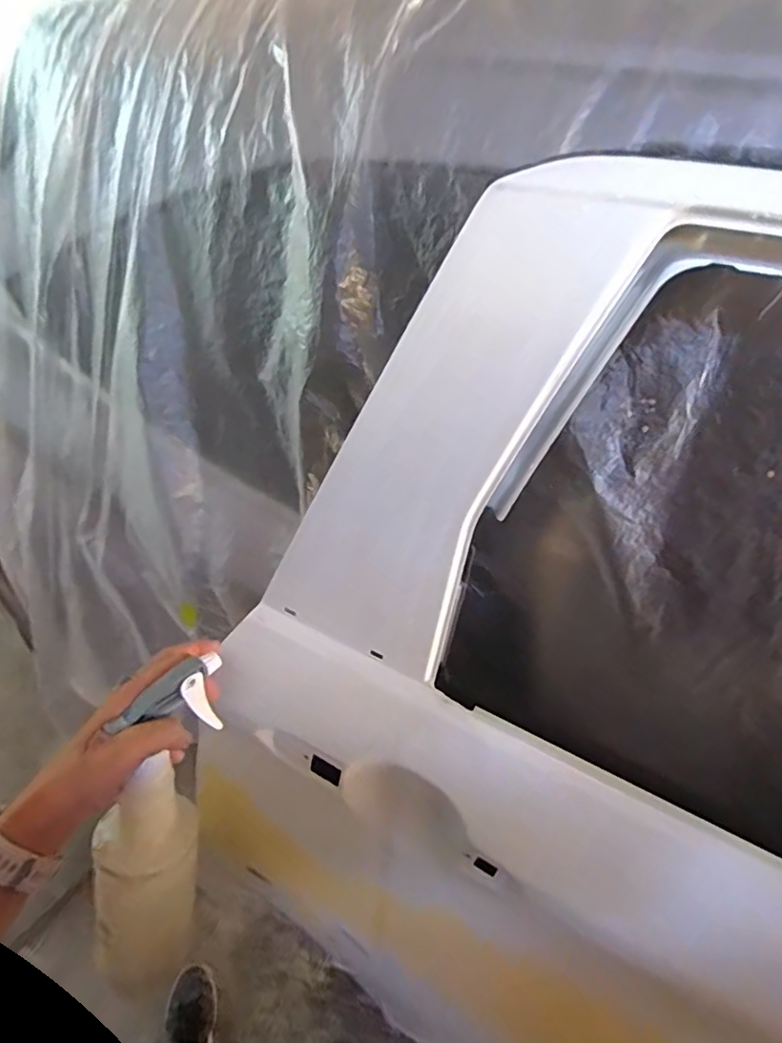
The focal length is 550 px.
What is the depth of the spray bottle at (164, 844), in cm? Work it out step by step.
Opposite edges: (177, 663), (129, 995)
Real size ≈ 28.9 cm
Apparent size = √((177 − 129)² + (995 − 663)²) = 335 px
Depth = focal length × real size ÷ apparent size = 550 × 28.9 ÷ 335 = 47.4 cm
